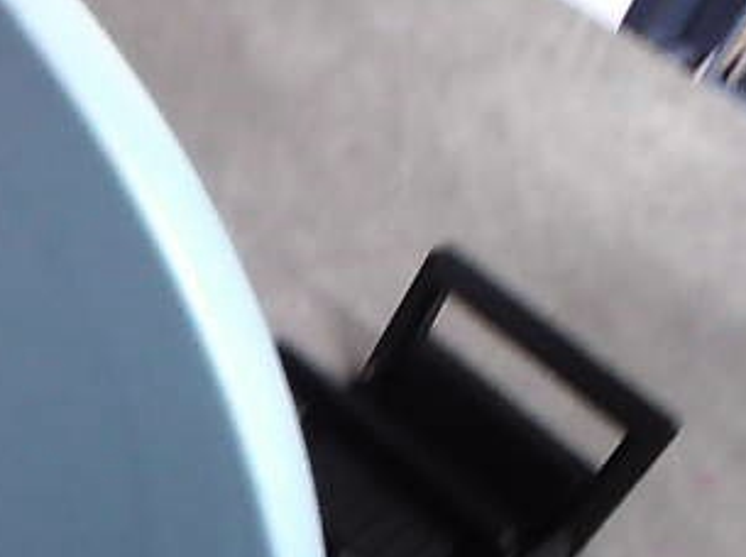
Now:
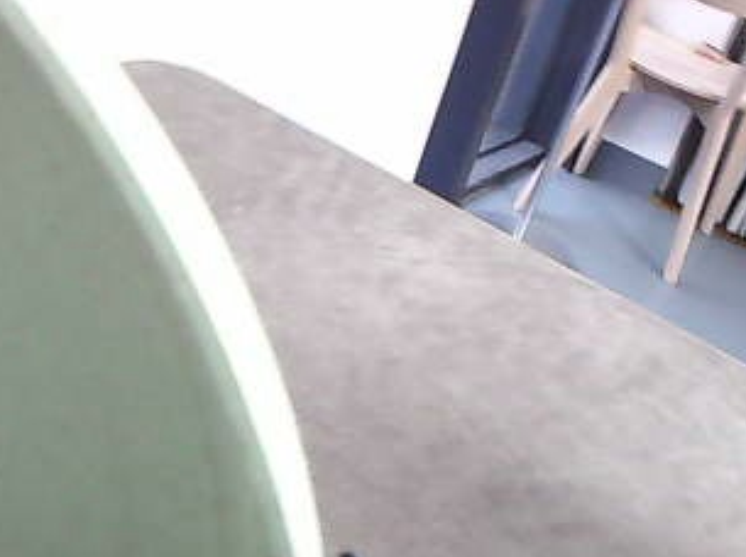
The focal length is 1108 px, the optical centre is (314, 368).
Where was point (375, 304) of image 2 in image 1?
[635, 157]
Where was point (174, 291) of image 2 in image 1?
moved
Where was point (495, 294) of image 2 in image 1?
[740, 164]
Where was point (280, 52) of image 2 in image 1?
out of view
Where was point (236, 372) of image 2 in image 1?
moved
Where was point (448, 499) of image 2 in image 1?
[718, 331]
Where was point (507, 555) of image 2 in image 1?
out of view
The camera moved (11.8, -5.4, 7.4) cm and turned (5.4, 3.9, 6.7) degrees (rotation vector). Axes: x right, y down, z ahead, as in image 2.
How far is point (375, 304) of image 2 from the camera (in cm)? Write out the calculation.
Same point in image 1: (635, 157)
Lens distortion: small
With the camera's turn undone = (635, 157) rotated by (-5.4, -3.9, -6.7) degrees = (531, 236)
Shift in x = 531 - 375 = 156 px
Pixels from centre = 531 - 314 = 217 px
Depth = (focal length * move right - pixels from centre * move ahead) / shift = (1108 * 11.8 - 217 * 7.4) / 156 = (13074.4 - 1605.8) / 156 = 11468.6 / 156 = 73.5 cm
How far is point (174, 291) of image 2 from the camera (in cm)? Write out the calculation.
Same point in image 1: it moved, so can't triangulate
Depth ≈ 9.7 cm
